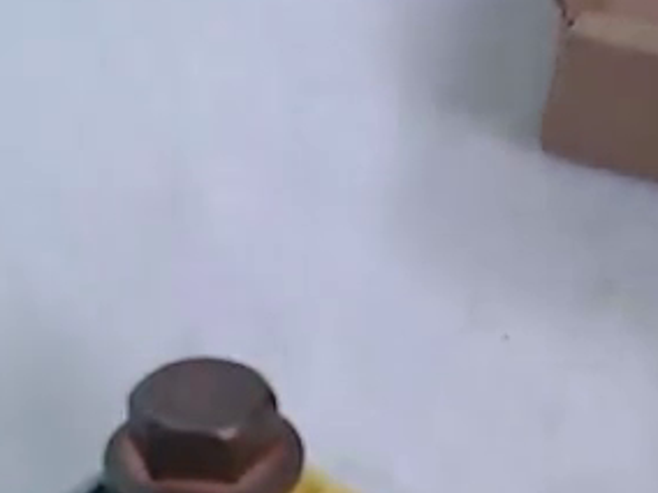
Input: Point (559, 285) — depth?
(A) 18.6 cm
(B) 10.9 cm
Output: (A)
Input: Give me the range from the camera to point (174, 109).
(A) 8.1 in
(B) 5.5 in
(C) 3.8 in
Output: (A)
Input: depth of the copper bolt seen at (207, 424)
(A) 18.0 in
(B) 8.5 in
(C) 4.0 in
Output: (C)
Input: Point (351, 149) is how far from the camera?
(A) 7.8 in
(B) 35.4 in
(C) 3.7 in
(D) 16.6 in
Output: (A)
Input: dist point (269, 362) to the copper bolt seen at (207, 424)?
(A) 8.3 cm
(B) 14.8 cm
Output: (A)
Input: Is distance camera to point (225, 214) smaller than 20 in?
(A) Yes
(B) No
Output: (A)
